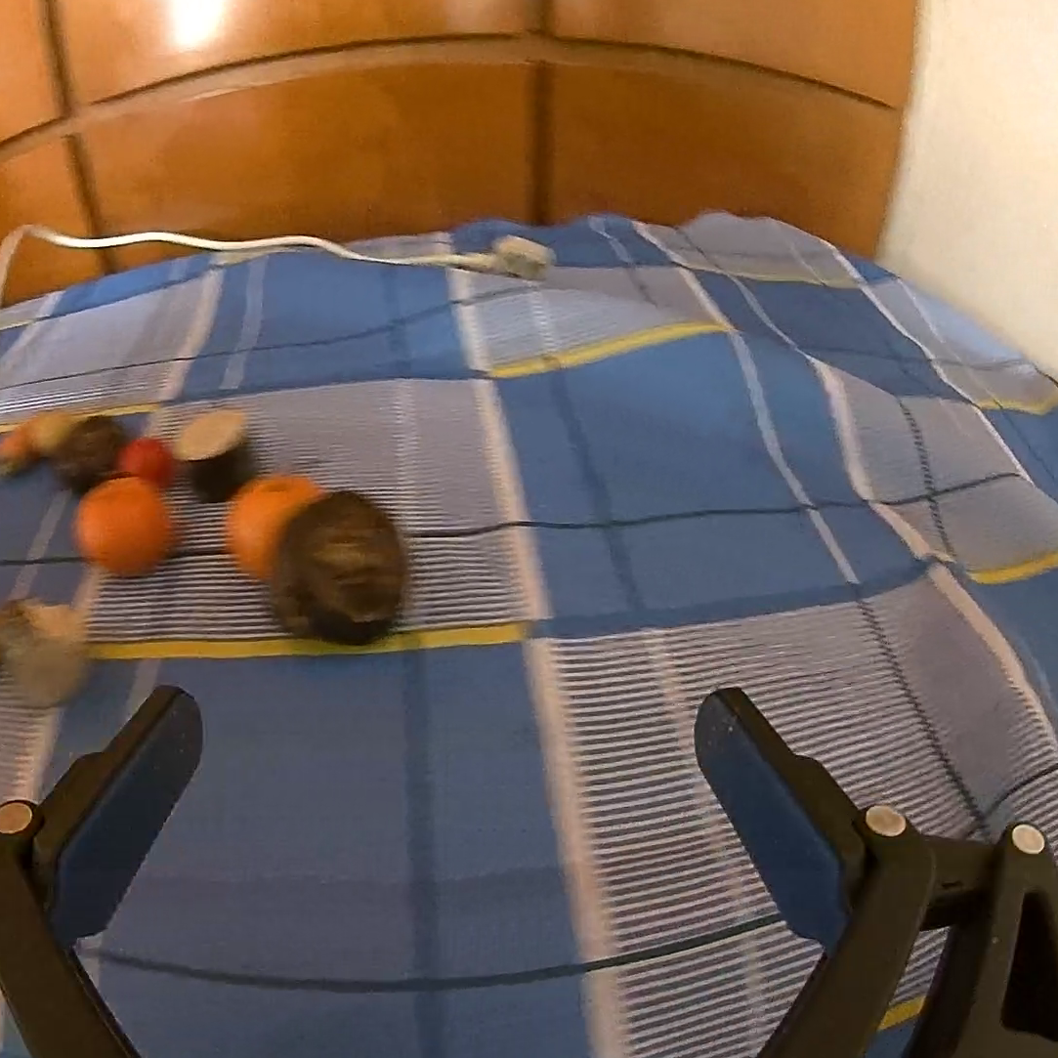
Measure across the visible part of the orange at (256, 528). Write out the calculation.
True size ≈ 3.4 cm
Endpoints: (235, 560), (292, 475)
Apparent size = √((292 - 235)² + (560 - 475)²) = 102 px
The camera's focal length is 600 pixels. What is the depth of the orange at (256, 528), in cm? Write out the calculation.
Distance = focal length · true size / apparent size = 600 · 3.4 / 102 = 20.0 cm
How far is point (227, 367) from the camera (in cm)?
31.2
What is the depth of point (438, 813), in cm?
14.6
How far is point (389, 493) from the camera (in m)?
0.239
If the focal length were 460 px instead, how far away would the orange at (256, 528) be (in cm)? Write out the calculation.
Distance = focal length · true size / apparent size = 460 · 3.4 / 102 = 15.3 cm
